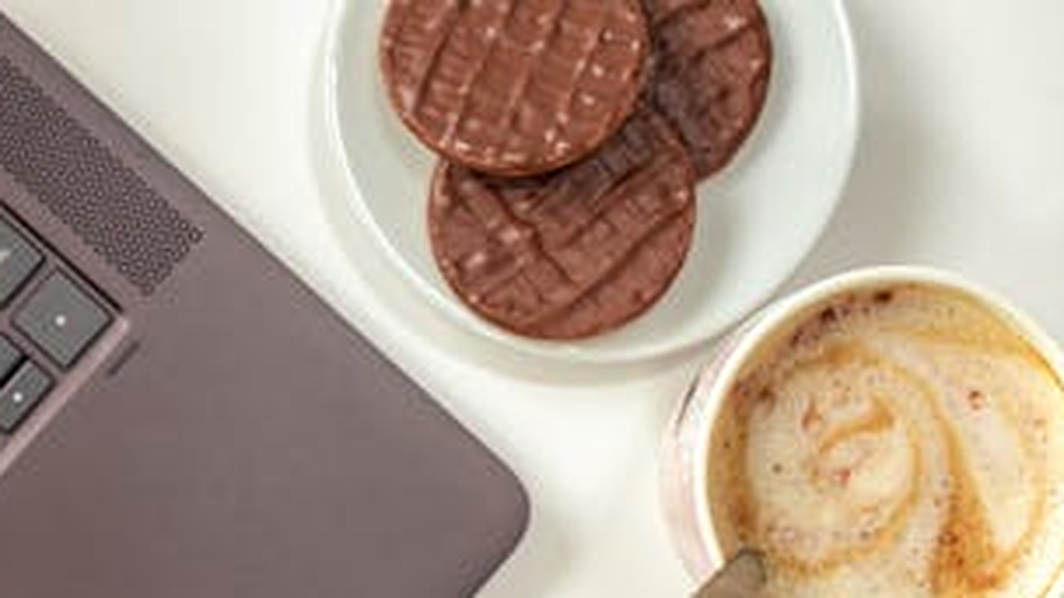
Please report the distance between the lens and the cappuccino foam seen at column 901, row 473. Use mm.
~655 millimeters
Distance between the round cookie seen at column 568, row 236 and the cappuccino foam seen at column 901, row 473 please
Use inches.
~3.5 inches
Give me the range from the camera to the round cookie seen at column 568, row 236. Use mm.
~654 millimeters
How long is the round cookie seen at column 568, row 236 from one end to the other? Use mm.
~57 millimeters
